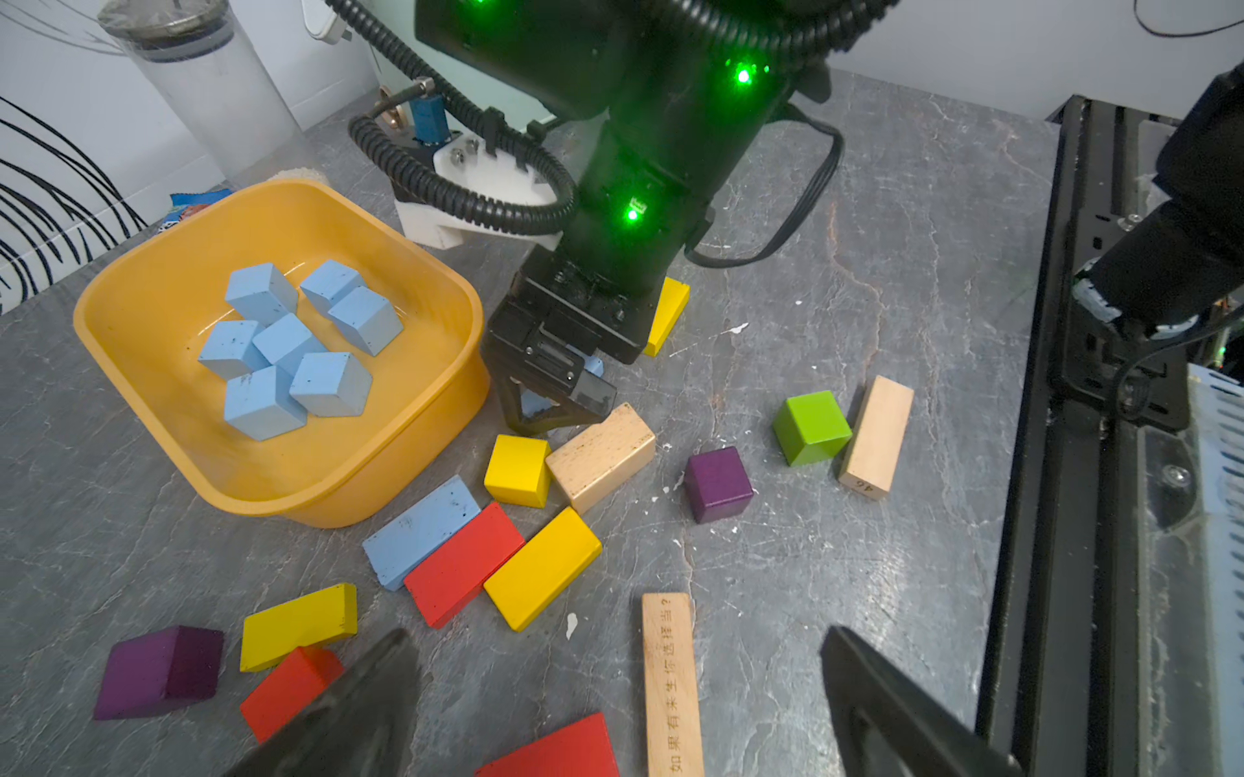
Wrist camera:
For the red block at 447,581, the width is 3.1 cm.
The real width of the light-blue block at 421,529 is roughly 2.8 cm.
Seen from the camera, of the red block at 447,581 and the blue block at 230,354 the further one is the blue block.
